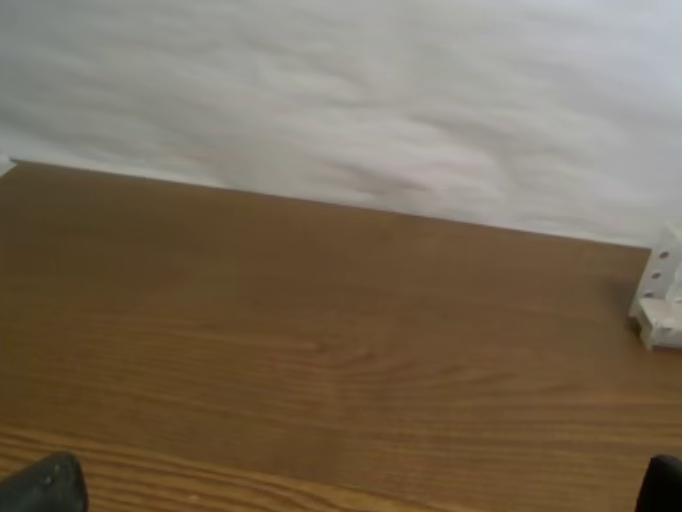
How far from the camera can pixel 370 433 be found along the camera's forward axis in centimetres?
34.2

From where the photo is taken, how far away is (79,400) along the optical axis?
35.3 centimetres

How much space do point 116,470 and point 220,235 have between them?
0.290 meters

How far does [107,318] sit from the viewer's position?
43.1 centimetres

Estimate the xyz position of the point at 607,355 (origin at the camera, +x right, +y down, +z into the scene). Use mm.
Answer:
(206, 76, 428)

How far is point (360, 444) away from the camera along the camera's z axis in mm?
334

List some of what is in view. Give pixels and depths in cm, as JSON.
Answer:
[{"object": "white backdrop", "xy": [386, 85], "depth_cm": 58.0}]

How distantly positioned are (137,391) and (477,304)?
278mm

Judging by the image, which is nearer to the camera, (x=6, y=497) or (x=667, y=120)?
(x=6, y=497)

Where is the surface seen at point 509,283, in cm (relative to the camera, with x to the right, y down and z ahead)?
(15.5, 2.5, 51.7)

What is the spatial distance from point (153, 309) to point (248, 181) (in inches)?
9.98

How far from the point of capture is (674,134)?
1.800 ft

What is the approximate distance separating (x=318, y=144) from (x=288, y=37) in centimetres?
11.1

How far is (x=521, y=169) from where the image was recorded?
0.593 metres

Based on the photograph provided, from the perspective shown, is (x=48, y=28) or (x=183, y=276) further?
(x=48, y=28)

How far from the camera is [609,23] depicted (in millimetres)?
517

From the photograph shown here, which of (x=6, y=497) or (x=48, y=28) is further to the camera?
(x=48, y=28)

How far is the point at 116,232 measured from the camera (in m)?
0.556
